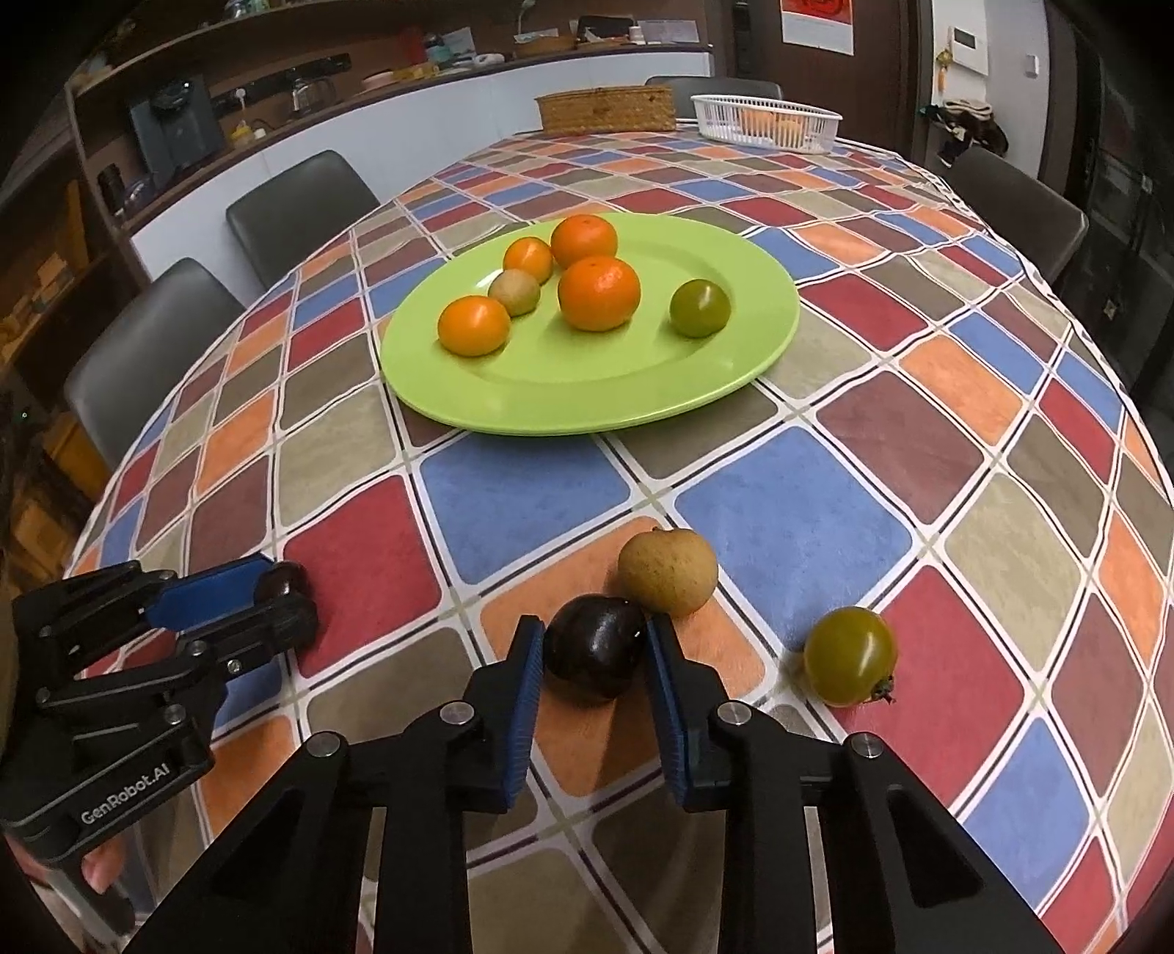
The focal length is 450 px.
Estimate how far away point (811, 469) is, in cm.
15.8
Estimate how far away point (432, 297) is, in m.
0.24
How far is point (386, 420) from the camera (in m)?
0.20
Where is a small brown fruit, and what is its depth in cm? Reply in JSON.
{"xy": [666, 571], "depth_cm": 11.8}
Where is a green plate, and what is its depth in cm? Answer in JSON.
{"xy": [588, 390], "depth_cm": 17.8}
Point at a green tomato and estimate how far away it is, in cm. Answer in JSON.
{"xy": [850, 655], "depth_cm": 9.8}
